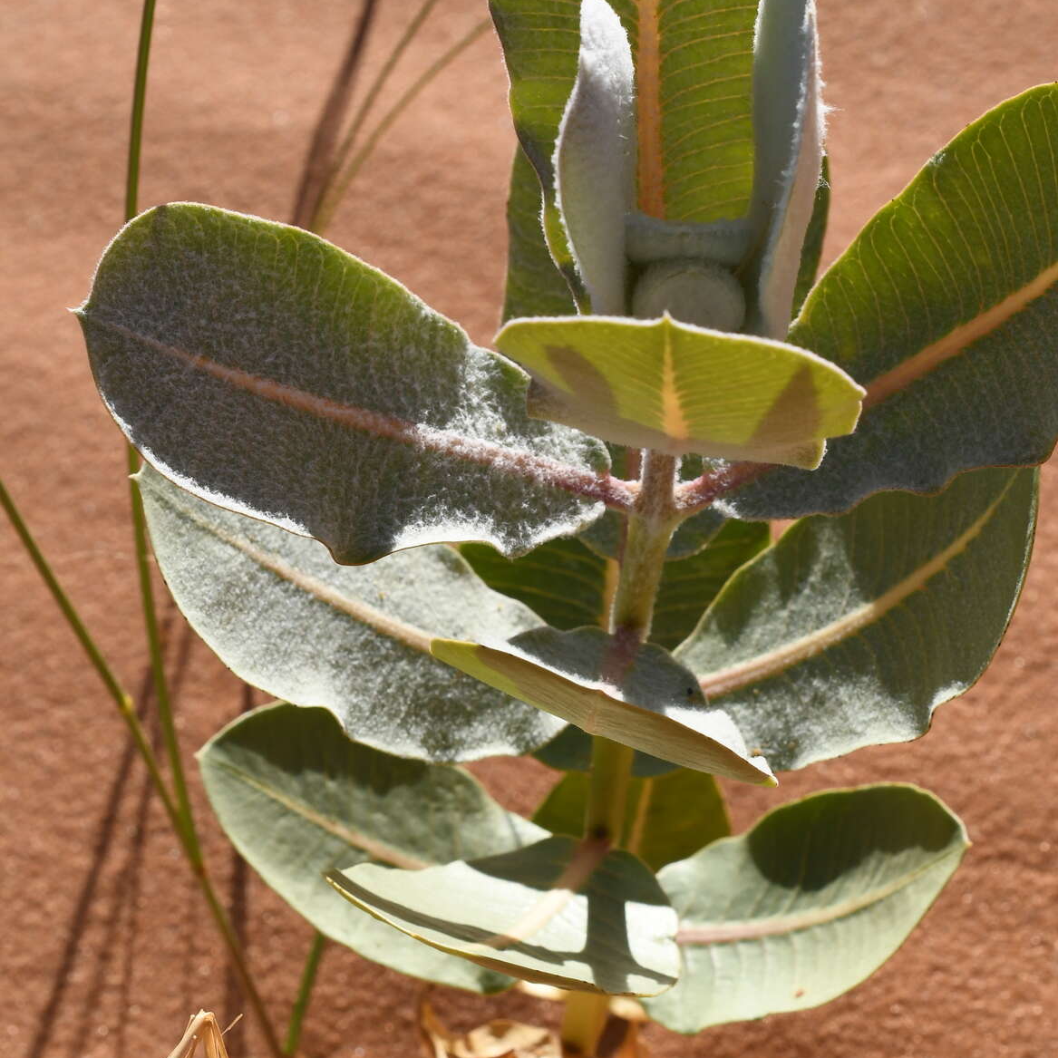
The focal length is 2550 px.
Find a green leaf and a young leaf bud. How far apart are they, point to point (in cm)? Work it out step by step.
Green leaf: at (322, 391), depth ≈ 53.5 cm
Young leaf bud: at (785, 135), depth ≈ 49.2 cm
Gap in the image plane ≈ 10.6 cm
Depth gap = 53.5 − 49.2 = 4.3 cm
Straight-line distance = √(gap in the image plane² + depth gap²) = √(10.6² + 4.3²) = 11.4 cm
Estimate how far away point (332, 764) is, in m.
0.675
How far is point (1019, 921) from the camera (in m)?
0.790
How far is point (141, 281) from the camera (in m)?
0.522
